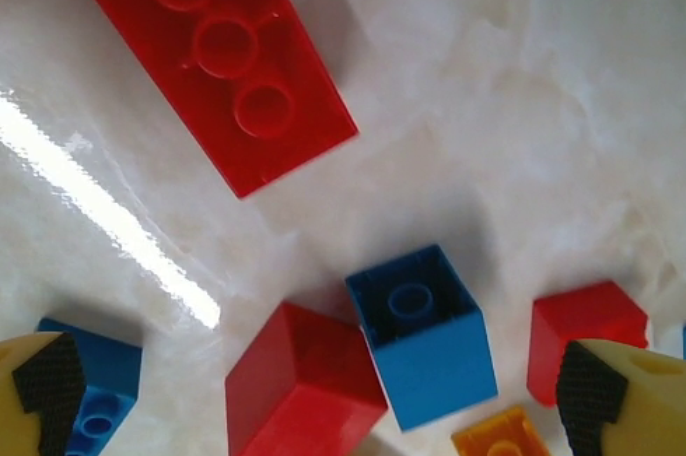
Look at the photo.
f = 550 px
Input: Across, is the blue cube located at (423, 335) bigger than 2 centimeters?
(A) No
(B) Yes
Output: (B) Yes
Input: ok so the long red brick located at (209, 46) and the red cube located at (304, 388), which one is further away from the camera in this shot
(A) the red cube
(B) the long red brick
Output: (A) the red cube
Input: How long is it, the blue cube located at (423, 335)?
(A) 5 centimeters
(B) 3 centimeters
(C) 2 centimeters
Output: (A) 5 centimeters
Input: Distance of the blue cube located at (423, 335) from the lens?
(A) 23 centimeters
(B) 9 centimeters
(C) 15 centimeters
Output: (C) 15 centimeters
